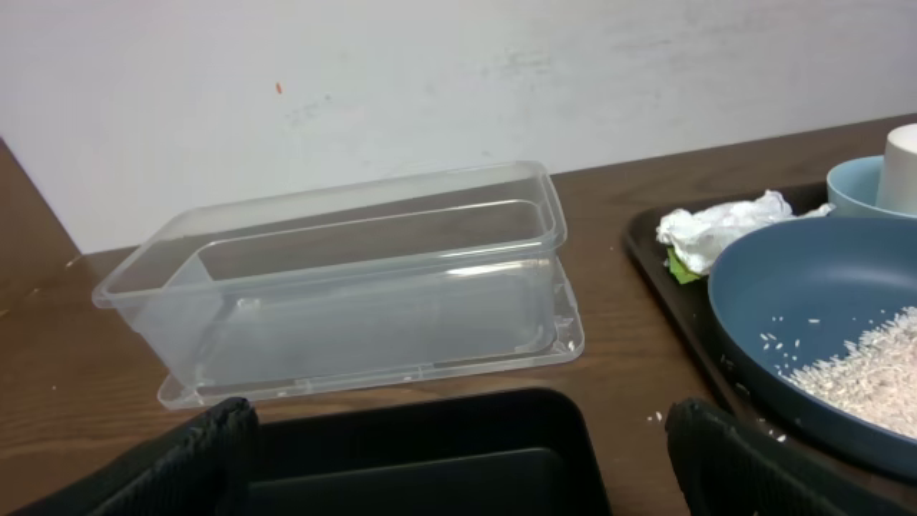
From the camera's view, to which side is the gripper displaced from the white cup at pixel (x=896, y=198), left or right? left
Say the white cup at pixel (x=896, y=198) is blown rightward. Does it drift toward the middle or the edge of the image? the edge
